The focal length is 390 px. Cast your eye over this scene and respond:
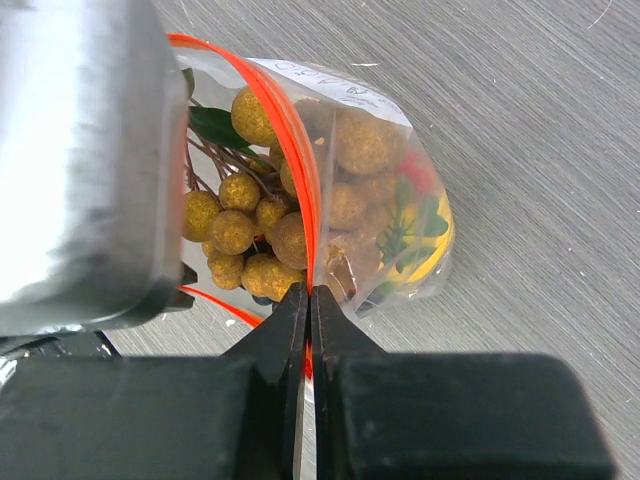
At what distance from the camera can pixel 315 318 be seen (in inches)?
4.22

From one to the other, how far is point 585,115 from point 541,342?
18.9 centimetres

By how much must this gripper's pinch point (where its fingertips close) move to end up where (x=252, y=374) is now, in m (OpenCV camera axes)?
(-0.004, -0.004, -0.109)

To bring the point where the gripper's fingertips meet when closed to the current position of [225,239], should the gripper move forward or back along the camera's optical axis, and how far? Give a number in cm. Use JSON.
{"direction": "forward", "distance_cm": 4.2}

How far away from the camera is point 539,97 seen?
32.3 centimetres

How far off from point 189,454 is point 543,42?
1.312ft

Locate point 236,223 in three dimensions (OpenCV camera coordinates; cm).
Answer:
(-3.8, -1.0, 19.1)

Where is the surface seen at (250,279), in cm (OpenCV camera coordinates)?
(-3.4, 1.8, 20.6)

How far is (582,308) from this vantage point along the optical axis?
314mm

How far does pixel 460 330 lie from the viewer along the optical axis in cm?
33.4

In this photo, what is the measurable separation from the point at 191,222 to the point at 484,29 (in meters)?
0.30

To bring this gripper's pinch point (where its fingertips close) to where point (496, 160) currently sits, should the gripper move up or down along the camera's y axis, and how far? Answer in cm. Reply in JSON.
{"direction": "up", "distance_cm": 8.9}

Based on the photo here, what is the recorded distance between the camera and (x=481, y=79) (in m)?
0.33

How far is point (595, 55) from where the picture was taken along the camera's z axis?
315mm

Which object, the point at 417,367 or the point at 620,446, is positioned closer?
the point at 417,367

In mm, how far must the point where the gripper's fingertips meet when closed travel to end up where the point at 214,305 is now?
254

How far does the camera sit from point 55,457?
0.03 meters

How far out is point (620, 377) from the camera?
0.31m

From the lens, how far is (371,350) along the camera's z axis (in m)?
0.09

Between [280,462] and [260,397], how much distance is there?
0.03m

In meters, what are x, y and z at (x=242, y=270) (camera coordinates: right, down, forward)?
(-0.039, 0.014, 0.213)

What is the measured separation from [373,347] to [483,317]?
281 mm

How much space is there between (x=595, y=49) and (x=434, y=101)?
0.13 metres

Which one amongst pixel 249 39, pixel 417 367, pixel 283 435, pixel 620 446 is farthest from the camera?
pixel 249 39

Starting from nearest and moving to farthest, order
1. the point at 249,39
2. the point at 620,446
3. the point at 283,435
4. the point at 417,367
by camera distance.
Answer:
the point at 417,367 → the point at 283,435 → the point at 620,446 → the point at 249,39

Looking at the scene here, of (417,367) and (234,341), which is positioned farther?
(234,341)

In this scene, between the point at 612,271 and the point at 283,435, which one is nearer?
the point at 283,435
